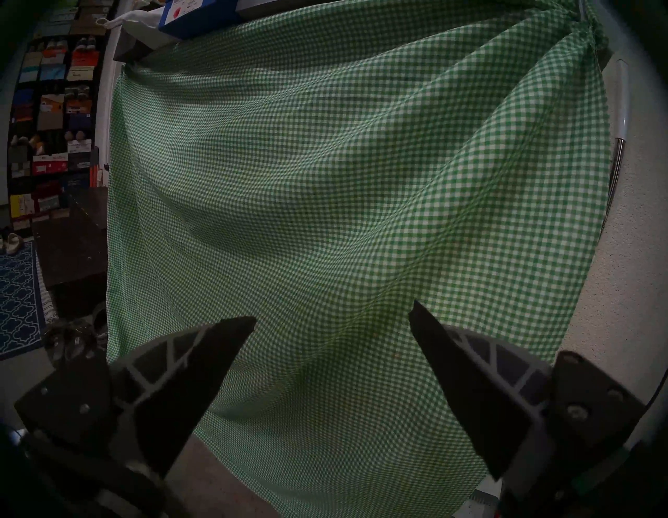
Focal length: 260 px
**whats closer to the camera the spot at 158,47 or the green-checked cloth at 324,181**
the green-checked cloth at 324,181

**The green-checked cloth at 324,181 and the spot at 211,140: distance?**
Just about 202 millimeters.

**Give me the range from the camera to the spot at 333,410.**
279 millimeters.

